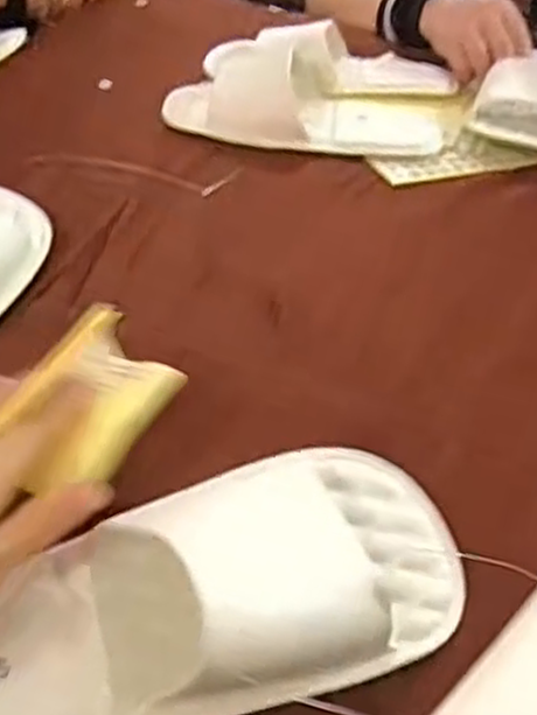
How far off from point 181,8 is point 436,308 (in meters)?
0.52

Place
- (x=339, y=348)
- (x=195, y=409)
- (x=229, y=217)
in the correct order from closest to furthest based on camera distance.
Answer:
1. (x=195, y=409)
2. (x=339, y=348)
3. (x=229, y=217)

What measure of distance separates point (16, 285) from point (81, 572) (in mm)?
221

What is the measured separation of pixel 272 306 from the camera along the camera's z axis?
1.880 ft

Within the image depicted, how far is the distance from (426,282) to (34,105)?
0.38 metres

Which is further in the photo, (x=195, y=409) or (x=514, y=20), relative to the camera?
(x=514, y=20)

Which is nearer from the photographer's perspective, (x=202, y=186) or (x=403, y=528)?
(x=403, y=528)

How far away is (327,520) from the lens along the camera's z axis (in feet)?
1.24

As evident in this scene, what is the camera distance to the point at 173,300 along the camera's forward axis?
22.49 inches

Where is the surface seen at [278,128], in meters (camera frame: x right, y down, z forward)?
(0.008, -0.184, 0.718)

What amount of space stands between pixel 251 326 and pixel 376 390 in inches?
3.61

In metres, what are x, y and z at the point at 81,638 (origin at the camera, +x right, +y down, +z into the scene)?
(-0.076, 0.116, 0.372)

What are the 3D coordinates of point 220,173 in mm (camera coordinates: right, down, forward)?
(-37, -145, 705)

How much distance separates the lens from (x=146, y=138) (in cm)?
74.5

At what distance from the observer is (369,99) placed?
2.582 feet

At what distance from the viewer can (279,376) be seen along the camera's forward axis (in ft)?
1.71

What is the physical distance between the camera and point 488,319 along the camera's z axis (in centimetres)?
57.5

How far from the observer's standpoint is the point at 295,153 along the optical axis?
0.72 metres

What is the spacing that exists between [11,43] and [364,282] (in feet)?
1.53

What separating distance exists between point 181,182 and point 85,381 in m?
0.31

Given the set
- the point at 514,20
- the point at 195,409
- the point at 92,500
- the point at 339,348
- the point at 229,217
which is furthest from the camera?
the point at 514,20

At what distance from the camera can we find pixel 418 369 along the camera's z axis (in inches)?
21.04

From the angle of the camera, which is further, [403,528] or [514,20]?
[514,20]
